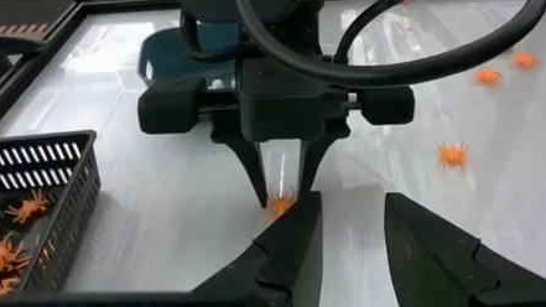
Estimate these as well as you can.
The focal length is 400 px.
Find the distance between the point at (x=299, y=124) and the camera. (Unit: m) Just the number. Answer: 0.218
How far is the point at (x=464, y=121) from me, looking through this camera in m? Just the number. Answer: 0.368
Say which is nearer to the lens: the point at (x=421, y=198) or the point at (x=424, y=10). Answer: point at (x=421, y=198)
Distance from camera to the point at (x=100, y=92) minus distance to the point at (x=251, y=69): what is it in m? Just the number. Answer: 0.251
